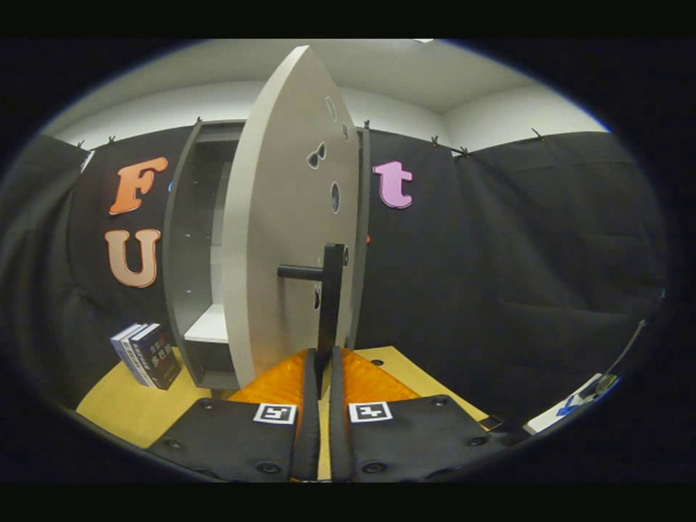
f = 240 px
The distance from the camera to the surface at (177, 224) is 15.5 inches.
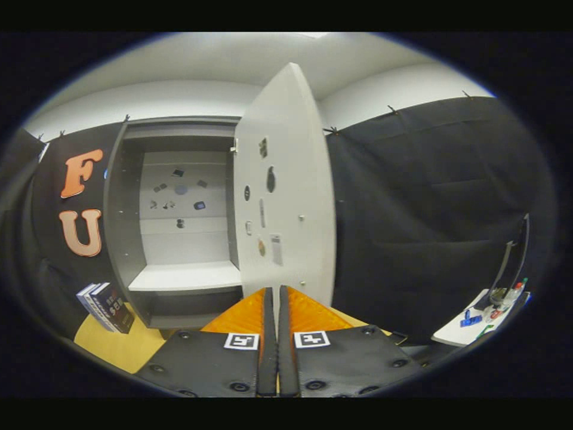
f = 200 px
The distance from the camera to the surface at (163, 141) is 21.3 inches.
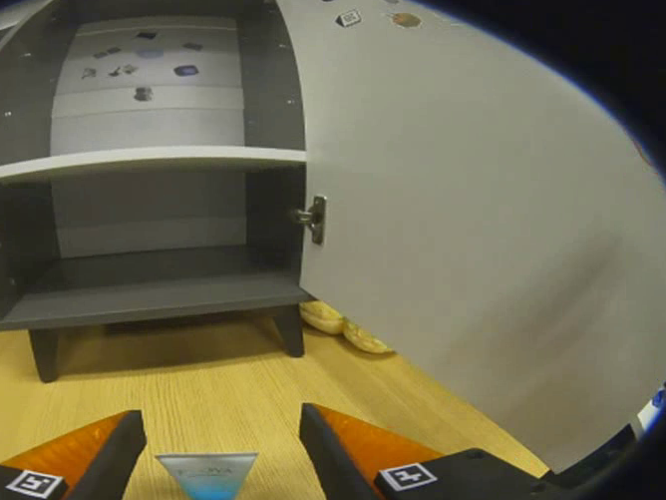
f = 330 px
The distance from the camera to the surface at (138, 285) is 14.0 inches.
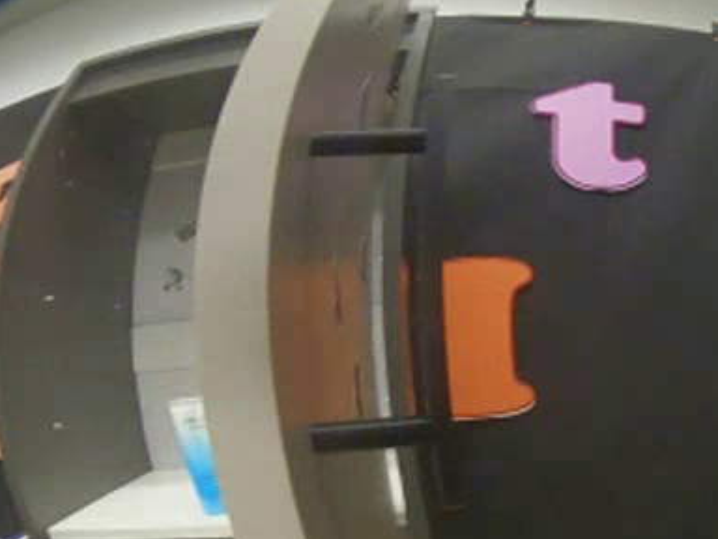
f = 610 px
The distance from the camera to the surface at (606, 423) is 37.8 inches.
